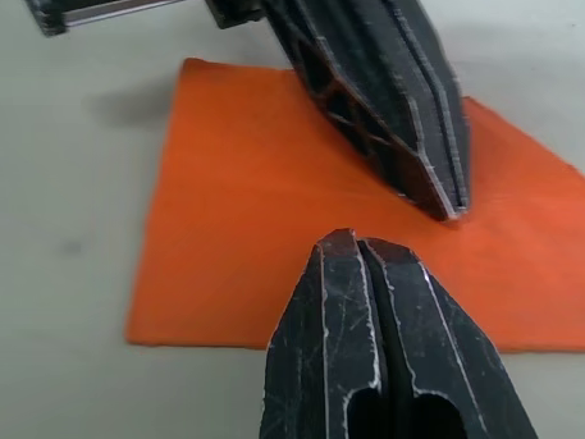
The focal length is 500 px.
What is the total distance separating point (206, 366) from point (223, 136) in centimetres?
5.6

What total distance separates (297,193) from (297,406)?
2.49 inches

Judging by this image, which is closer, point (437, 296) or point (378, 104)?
point (437, 296)

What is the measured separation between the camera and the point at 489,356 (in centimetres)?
6.5

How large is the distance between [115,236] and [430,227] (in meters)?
0.068

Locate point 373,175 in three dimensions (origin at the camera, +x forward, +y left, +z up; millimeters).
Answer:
(120, -20, 11)

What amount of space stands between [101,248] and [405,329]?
0.220 ft

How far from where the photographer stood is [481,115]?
13.7 centimetres

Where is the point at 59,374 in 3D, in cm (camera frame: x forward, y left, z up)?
(9.1, 4.1, -2.7)

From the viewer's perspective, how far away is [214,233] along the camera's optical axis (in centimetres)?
10.8

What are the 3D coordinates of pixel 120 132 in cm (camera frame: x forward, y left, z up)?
(12.4, 4.2, 2.1)

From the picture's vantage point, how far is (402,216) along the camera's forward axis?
11.4 cm

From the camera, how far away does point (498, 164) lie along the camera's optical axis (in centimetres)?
12.8

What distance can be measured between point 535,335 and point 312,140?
0.067 m

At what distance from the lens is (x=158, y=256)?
0.104 meters

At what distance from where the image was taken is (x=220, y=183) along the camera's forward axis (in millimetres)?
115

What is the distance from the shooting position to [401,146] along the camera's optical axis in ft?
0.346

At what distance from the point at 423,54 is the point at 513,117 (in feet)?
0.160

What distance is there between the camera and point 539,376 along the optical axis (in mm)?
94

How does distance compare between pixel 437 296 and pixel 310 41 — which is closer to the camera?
pixel 437 296
